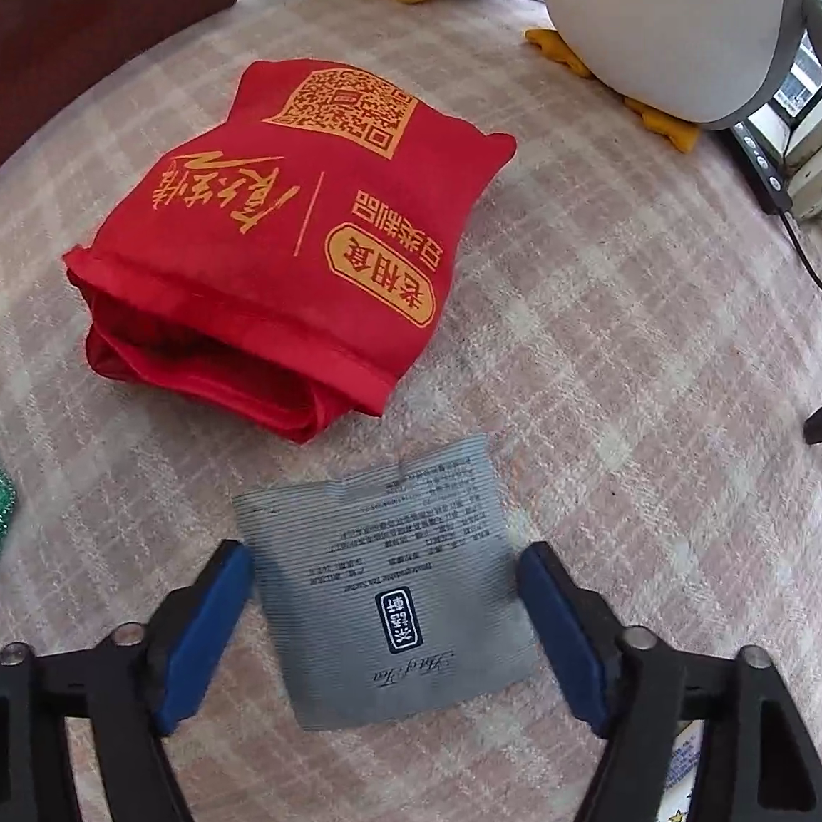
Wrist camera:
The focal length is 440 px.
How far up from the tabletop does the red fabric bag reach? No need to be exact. 2 in
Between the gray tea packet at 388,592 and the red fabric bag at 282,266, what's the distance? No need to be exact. 3 in
